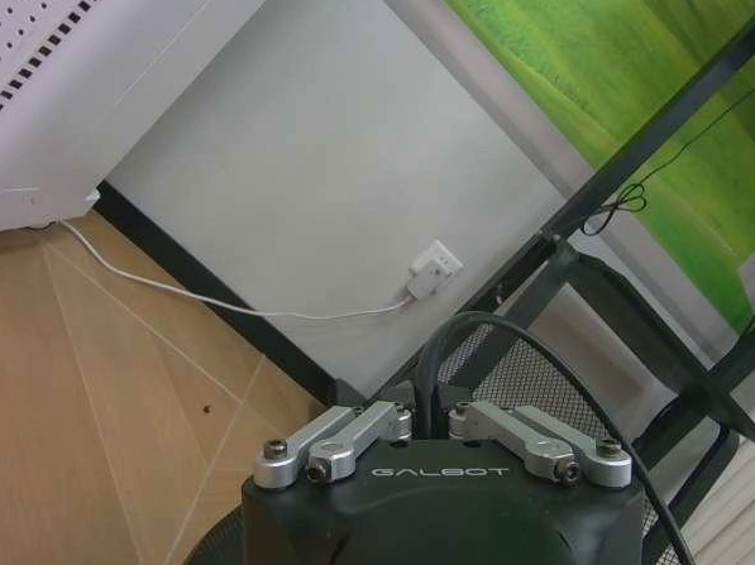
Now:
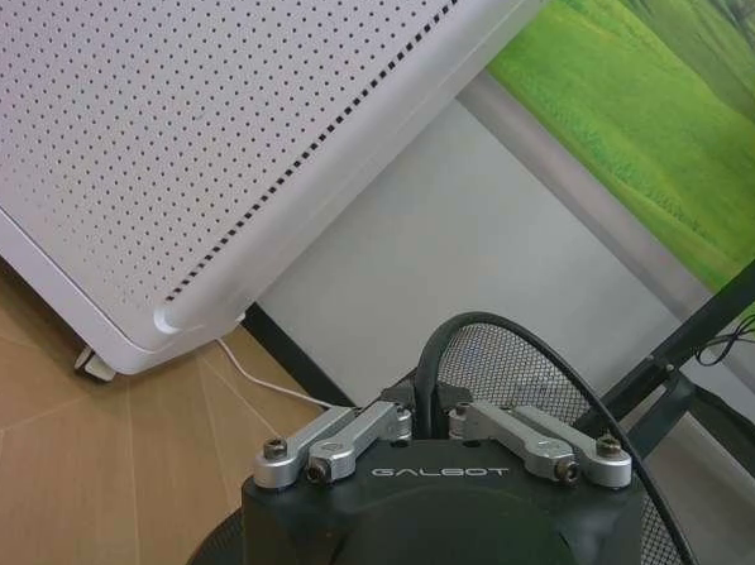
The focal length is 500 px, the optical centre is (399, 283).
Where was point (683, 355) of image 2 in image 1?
[569, 227]
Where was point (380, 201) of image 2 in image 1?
[257, 71]
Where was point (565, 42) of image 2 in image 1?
out of view
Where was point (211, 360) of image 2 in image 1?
[62, 249]
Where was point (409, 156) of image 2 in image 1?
[287, 18]
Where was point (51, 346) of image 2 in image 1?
out of view
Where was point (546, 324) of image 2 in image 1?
[440, 206]
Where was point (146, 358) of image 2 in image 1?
out of view
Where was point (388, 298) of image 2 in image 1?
[273, 183]
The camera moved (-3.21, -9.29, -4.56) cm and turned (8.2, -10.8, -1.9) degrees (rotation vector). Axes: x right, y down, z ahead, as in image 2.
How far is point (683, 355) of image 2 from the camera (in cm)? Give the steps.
In image 1: (569, 227)
Lens distortion: small
Without the rotation = (569, 227) rotated by (-8.2, 10.8, 1.9) degrees = (682, 305)
Disparity in y = 305 - 355 = -50 px
Pixels from centre = 305 - 283 = 22 px
Depth = (focal length * move down - pixels from centre * move ahead) / disparity = (500 * (-9.29) - 22 * (-4.56)) / (-50) = (-4645 - (-100.32)) / (-50) = -4544.68 / (-50) = 90.9 cm
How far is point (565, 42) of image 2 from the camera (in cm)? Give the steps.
In image 1: out of view, so can't triangulate
Estimated depth ~ 102.2 cm
